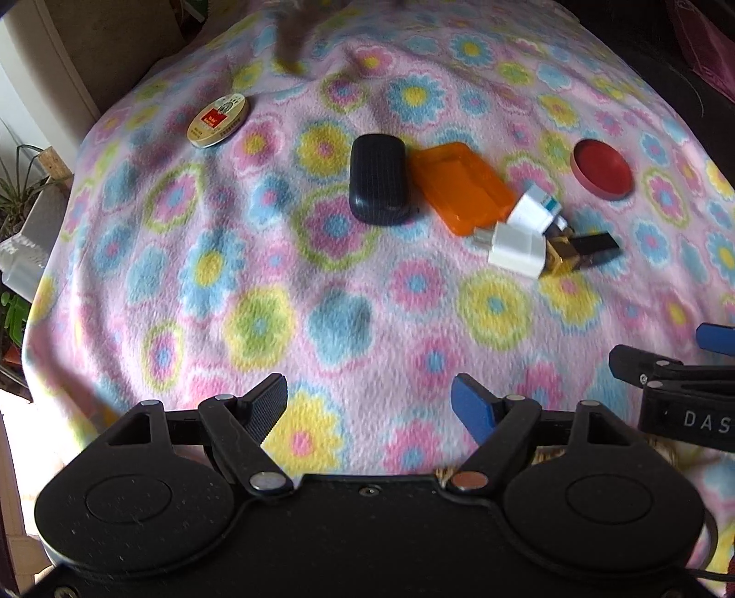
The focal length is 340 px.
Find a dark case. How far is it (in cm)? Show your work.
Position in the image: (379, 178)
Edge pixels: (349, 179), (408, 179)
Apparent size = 408 − 349 = 59 px
Real size ≈ 4.6 cm
Distance = focal length × real size / apparent size = 340 × 4.6 / 59 = 26.5 cm
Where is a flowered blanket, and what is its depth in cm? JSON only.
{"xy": [285, 294], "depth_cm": 22.5}
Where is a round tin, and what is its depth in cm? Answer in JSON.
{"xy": [218, 121], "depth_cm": 29.1}
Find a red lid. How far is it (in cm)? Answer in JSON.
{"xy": [602, 168], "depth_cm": 28.1}
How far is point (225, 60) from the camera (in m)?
0.347
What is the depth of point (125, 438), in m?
0.072
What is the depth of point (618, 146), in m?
0.287
